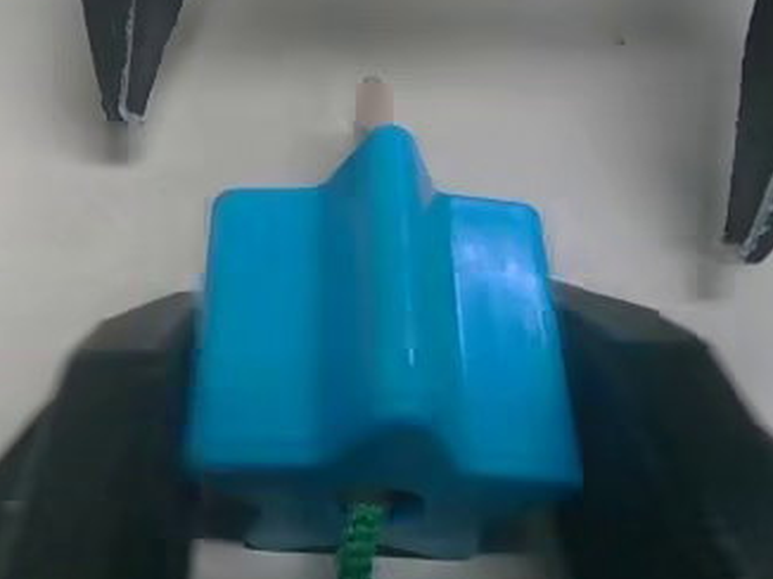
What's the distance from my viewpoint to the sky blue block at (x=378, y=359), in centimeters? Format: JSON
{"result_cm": 7.3}
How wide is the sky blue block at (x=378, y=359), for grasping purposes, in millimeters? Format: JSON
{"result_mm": 31}
